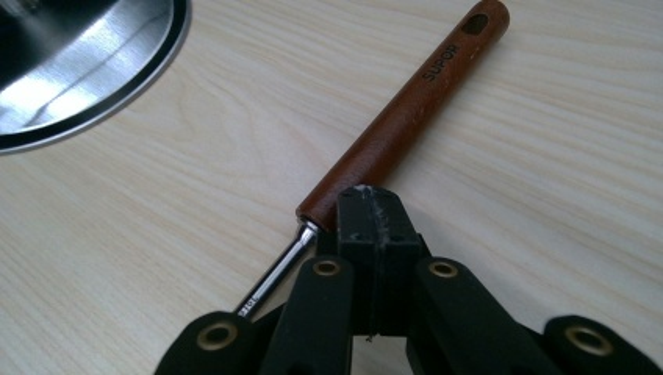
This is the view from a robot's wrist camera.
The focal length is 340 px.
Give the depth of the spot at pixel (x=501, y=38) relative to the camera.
Depth: 157 mm.
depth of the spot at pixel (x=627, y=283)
That's 104 mm.
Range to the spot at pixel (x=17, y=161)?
About 146 mm from the camera.
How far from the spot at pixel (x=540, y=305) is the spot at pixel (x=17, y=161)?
Best guess: 210 mm.
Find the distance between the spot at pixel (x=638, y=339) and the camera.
The depth is 97 mm.
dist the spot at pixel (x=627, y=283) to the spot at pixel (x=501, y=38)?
I'd say 113 mm.
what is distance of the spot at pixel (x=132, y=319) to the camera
It's about 112 mm away.
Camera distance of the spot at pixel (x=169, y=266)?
Somewhere near 119 mm.
